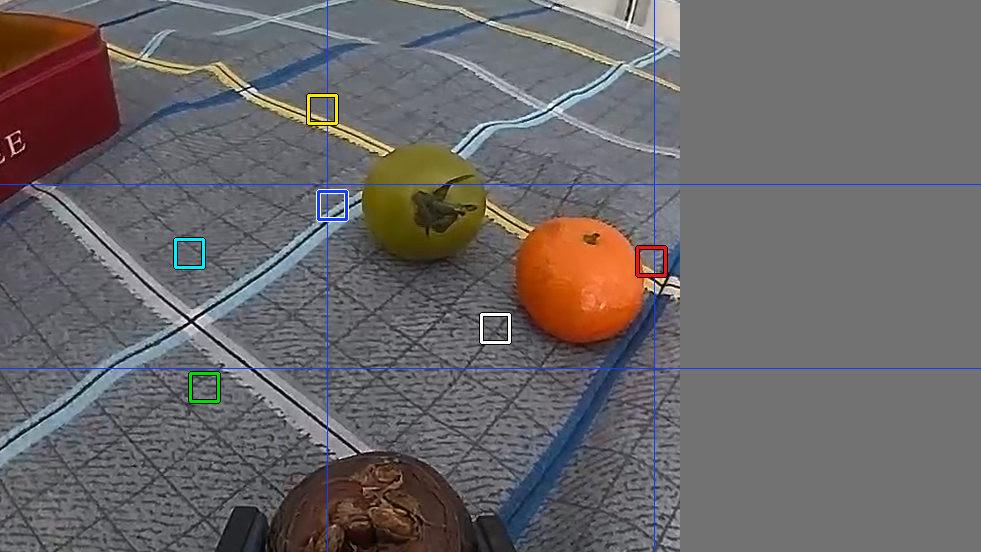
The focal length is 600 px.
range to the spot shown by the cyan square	19cm
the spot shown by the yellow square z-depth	27cm
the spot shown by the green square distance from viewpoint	15cm
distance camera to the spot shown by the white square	17cm
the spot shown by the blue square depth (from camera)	21cm
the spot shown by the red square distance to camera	19cm
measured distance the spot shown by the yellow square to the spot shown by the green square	16cm
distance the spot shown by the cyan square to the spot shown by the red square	16cm
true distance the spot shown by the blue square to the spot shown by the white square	8cm
